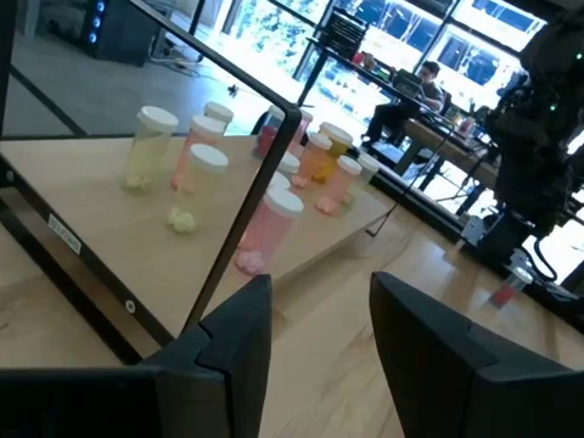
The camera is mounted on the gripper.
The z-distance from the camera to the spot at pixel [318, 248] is 0.36 m.
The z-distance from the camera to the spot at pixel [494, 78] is 3.21 m.
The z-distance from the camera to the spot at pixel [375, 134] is 3.29 m.
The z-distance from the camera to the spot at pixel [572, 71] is 0.48 m.
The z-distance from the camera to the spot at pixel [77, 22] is 3.06 m.
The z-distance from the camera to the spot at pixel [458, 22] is 3.28 m.
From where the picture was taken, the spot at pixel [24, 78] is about 2.23 m away.
